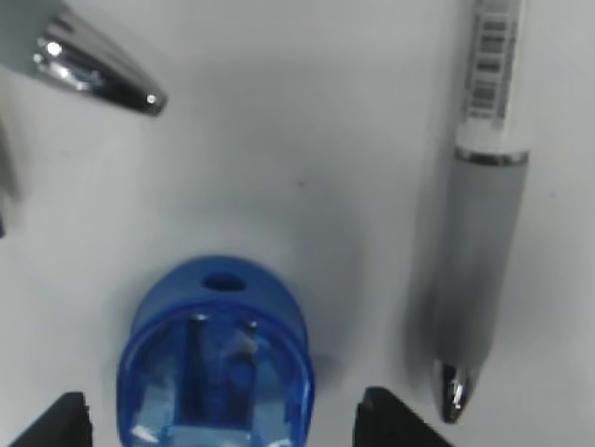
side shift to align with the grey pen at [492, 150]:
Right by 43 mm.
offset from gripper axis to the blue pencil sharpener:
Left by 1 mm; up by 10 mm.
Image vertical correction to aim the jaws at the grey pen at [492, 150]:
Up.
